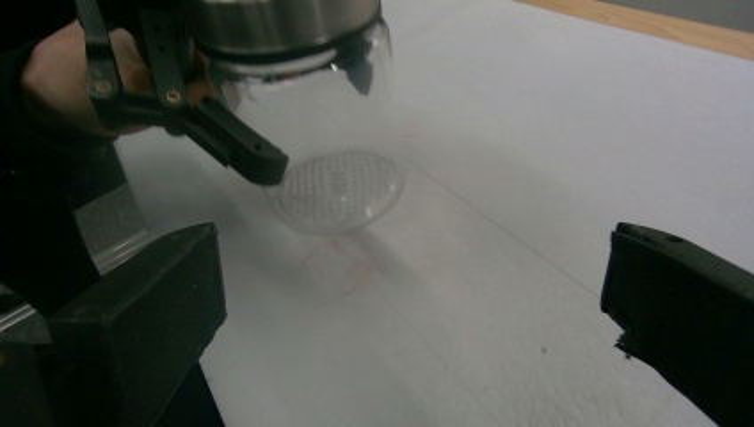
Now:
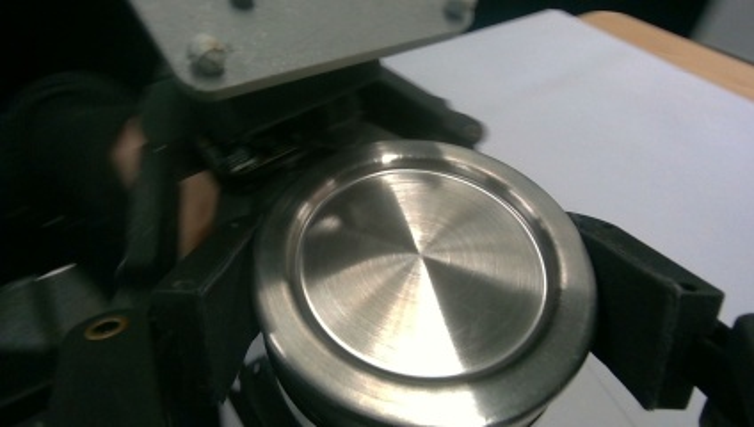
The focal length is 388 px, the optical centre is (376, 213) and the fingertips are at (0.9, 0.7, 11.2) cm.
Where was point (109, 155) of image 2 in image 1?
[21, 81]
